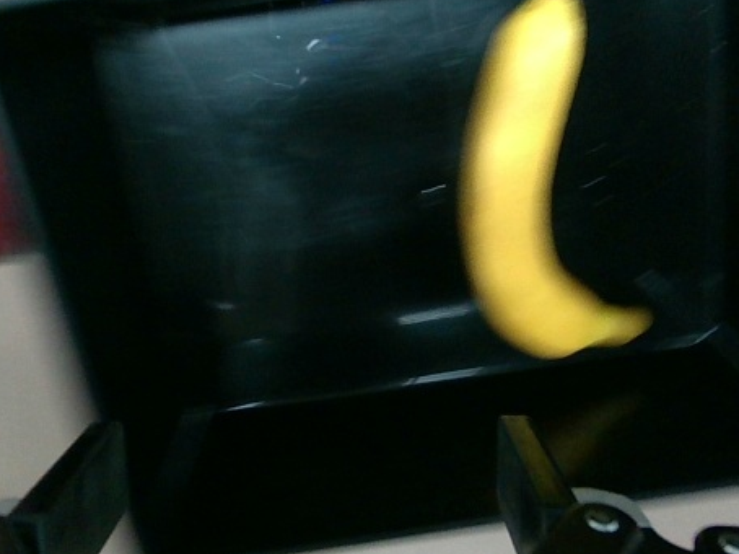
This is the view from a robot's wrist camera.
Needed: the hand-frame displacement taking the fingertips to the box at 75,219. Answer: left 10 centimetres, then up 4 centimetres, then forward 10 centimetres
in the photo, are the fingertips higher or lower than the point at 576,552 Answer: higher
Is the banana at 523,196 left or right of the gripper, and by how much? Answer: right 9 centimetres
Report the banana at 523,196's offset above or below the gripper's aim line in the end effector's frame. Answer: up 5 centimetres
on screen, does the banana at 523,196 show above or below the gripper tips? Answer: above
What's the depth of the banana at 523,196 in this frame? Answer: 29 centimetres
